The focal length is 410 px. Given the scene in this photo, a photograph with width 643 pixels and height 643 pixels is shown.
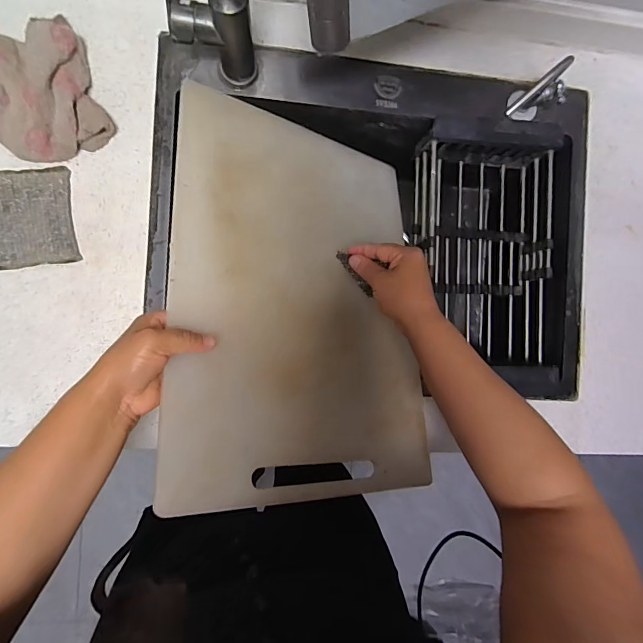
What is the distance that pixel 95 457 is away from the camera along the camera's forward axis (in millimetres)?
339

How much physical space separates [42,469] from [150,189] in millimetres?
342

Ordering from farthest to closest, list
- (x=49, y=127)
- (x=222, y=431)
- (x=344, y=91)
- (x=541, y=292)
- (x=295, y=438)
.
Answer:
(x=541, y=292) > (x=344, y=91) > (x=49, y=127) > (x=295, y=438) > (x=222, y=431)

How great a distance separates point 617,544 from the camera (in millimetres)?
302

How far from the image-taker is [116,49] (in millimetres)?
511

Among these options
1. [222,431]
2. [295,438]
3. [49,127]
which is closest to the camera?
[222,431]

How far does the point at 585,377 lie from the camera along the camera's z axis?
58.9 centimetres

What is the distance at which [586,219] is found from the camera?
1.946 feet

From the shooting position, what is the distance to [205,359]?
38.3cm

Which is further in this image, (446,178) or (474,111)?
(446,178)

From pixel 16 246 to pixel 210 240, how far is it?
9.88 inches

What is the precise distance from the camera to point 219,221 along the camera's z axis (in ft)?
1.423

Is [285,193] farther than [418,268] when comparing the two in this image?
Yes

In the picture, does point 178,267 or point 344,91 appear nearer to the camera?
point 178,267

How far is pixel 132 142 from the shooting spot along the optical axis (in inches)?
20.09

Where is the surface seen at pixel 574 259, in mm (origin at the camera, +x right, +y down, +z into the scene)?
(360, -88, 590)

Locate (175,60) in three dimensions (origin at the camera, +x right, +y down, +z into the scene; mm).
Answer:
(-183, -327, 519)

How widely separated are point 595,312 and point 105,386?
62.8cm

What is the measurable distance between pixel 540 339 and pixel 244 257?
458 mm

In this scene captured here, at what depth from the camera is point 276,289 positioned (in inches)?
17.56

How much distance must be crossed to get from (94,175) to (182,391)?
31.3 centimetres

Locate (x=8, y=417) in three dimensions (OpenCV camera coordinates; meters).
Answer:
(-0.378, 0.116, 0.498)

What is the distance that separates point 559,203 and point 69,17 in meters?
0.687
